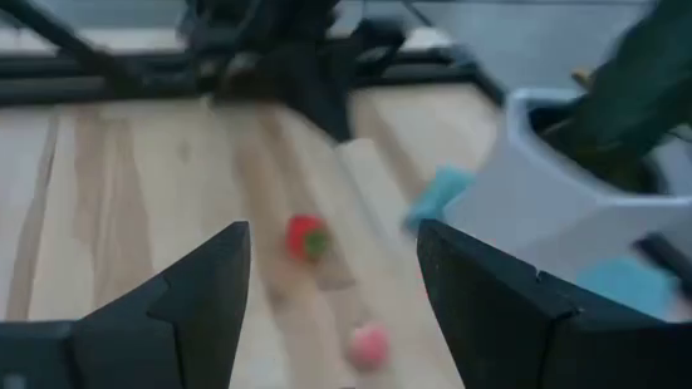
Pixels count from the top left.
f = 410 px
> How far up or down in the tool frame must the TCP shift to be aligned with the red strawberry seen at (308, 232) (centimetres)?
12.0 centimetres down.
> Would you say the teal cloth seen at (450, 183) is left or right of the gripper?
Right.
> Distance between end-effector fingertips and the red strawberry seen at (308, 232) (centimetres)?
24.2 centimetres.
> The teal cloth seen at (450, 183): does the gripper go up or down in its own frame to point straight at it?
Down.
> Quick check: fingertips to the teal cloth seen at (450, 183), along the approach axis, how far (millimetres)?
313 millimetres.
